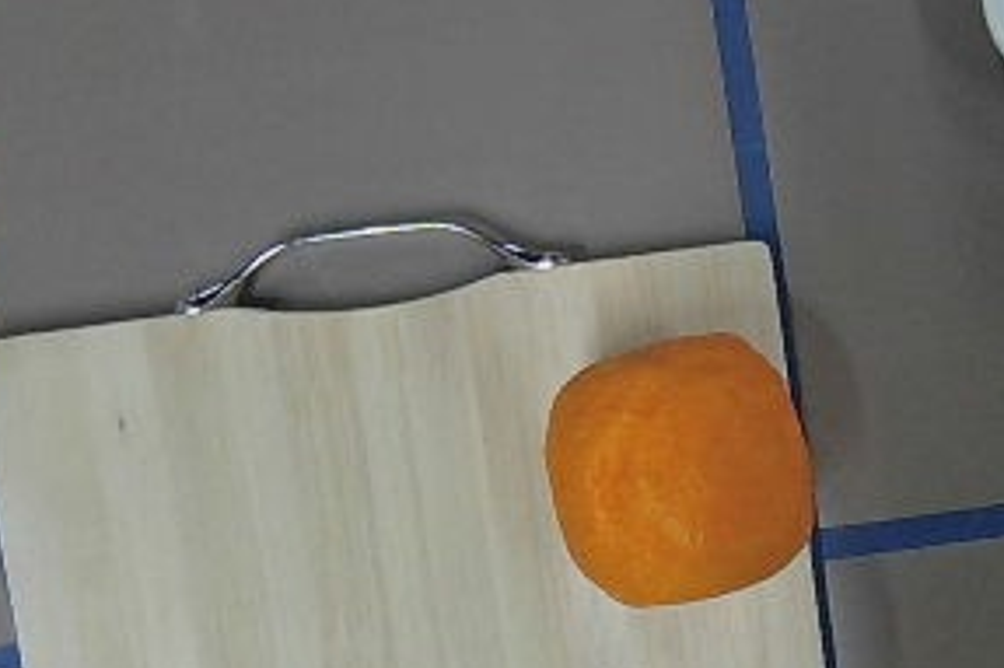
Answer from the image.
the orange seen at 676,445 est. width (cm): 6.6
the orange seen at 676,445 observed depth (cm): 40.9
